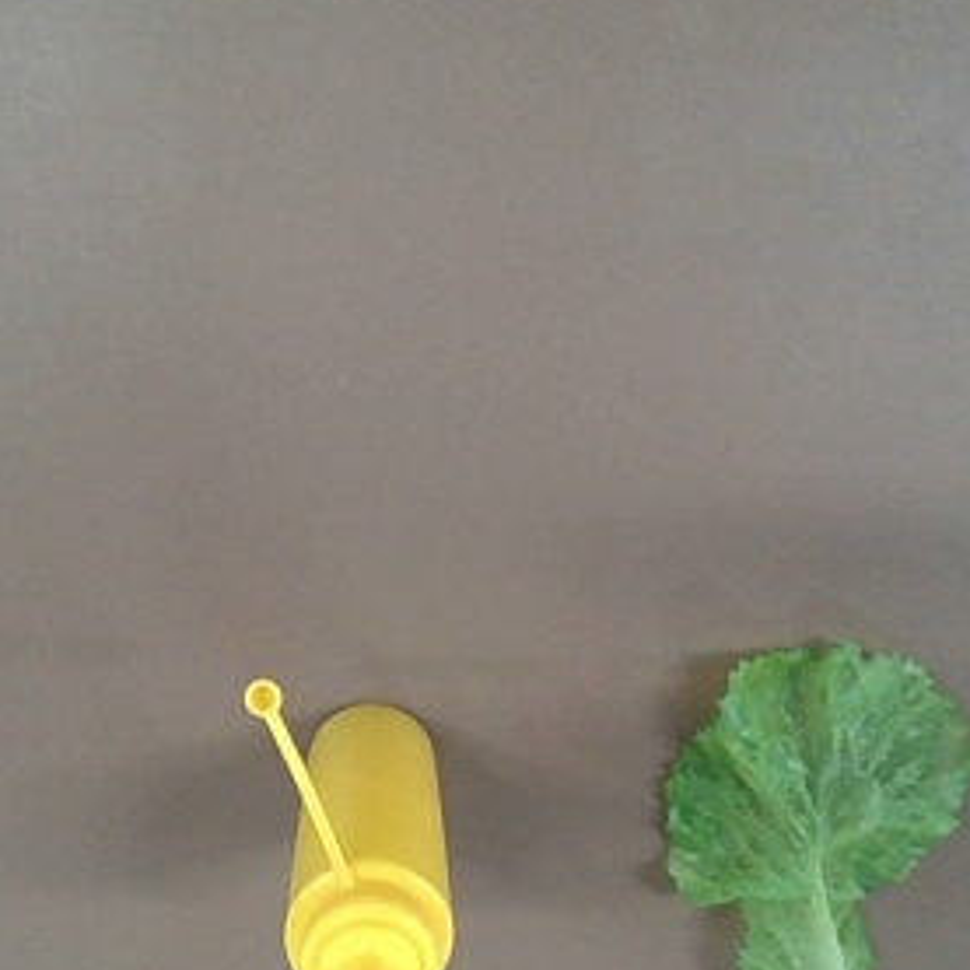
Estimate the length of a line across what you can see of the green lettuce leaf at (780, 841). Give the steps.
Physical size: about 9.5 cm
Endpoints: (666, 808), (901, 877)
Size in pixels = sqrt((901 - 666)^2 + (877 - 808)^2) = 245 px
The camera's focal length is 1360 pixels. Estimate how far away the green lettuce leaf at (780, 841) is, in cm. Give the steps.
Distance = focal length * physical size / size in pixels = 1360 * 9.5 / 245 = 52.7 cm
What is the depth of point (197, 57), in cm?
45.6
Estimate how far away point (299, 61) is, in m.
0.46
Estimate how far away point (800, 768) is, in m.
0.50
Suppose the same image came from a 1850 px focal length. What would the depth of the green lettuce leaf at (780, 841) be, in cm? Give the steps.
Distance = focal length * physical size / size in pixels = 1850 * 9.5 / 245 = 71.7 cm
